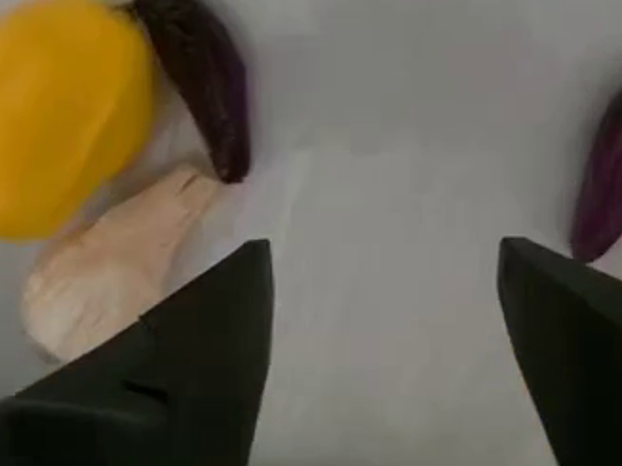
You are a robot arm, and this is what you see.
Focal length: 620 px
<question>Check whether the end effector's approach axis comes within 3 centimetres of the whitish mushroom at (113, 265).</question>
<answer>no</answer>
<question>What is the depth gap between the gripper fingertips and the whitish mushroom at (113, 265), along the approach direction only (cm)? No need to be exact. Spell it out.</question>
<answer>four centimetres</answer>
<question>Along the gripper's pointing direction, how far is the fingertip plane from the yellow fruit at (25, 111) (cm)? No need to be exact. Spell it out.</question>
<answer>three centimetres</answer>
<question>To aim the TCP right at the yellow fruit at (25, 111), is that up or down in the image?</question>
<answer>up</answer>
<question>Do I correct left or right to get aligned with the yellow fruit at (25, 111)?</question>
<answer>left</answer>
